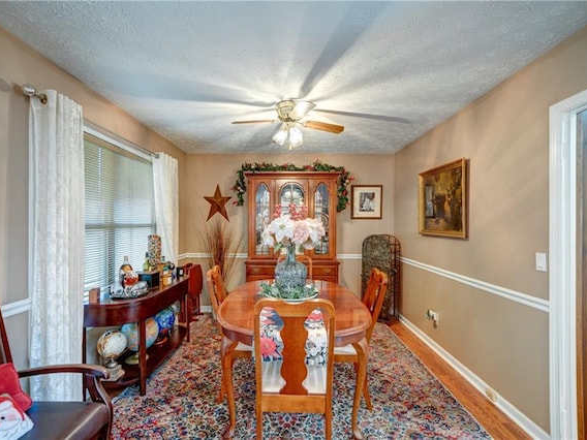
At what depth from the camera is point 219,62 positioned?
1.86 metres

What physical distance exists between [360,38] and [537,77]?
1.22 m

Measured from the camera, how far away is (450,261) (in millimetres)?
2883

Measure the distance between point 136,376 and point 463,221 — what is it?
3.08m

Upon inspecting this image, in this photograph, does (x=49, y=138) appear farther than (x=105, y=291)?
No

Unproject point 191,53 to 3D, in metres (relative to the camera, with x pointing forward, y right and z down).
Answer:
(1.76, -0.62, -1.02)

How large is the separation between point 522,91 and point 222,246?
3.65 m

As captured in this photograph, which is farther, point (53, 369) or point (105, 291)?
point (105, 291)

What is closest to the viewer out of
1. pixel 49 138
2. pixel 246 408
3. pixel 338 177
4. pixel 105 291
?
pixel 49 138

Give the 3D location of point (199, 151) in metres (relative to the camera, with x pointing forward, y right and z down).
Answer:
(4.20, -1.37, -1.00)

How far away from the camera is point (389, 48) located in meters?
1.72

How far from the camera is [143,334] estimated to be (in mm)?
2307

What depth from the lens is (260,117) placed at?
2841mm

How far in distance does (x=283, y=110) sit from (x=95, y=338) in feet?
8.26

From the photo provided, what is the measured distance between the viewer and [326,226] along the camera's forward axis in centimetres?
403

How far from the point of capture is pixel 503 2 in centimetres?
139

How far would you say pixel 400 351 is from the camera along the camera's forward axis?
309cm

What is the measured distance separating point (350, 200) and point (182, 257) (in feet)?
8.61

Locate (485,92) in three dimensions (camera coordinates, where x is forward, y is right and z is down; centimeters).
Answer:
(234, 152, -101)

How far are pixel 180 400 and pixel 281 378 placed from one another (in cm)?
105

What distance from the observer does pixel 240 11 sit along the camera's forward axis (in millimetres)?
1422

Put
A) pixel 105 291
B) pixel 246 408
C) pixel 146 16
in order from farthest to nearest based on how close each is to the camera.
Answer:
pixel 105 291 > pixel 246 408 > pixel 146 16

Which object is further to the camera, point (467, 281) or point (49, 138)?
point (467, 281)
